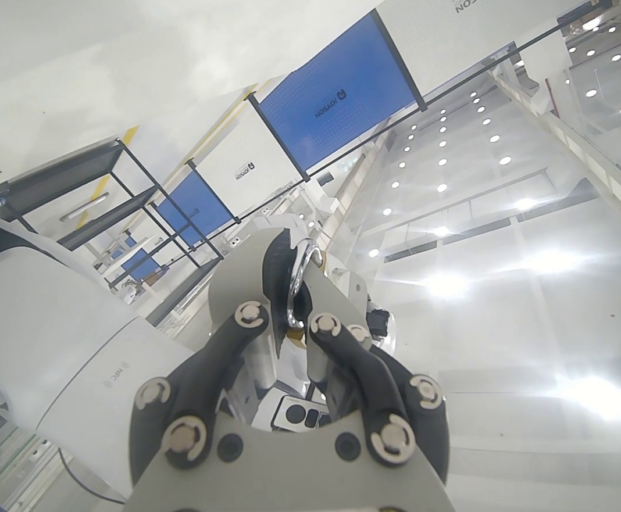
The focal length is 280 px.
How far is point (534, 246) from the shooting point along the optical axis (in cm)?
450.1

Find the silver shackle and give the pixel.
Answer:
(299, 275)

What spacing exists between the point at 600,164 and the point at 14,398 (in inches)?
257.16

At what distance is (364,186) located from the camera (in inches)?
319.30

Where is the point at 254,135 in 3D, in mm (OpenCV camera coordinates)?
(-732, -1580, 3586)

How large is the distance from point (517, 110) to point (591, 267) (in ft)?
14.868

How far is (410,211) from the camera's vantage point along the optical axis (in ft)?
21.833

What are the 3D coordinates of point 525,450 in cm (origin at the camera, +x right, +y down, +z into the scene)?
(260.3, 234.8, 322.5)

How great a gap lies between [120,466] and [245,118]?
3.787 meters

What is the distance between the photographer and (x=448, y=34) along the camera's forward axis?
91.21 inches

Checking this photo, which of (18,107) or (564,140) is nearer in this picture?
(18,107)

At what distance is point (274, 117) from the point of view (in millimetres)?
3337

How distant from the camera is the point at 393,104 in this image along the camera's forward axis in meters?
2.801

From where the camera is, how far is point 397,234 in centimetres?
647.4

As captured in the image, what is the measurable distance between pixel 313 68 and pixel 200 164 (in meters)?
2.252

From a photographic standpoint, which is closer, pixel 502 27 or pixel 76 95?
pixel 76 95

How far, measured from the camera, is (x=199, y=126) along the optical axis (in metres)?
3.084

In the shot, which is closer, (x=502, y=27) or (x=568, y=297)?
(x=502, y=27)
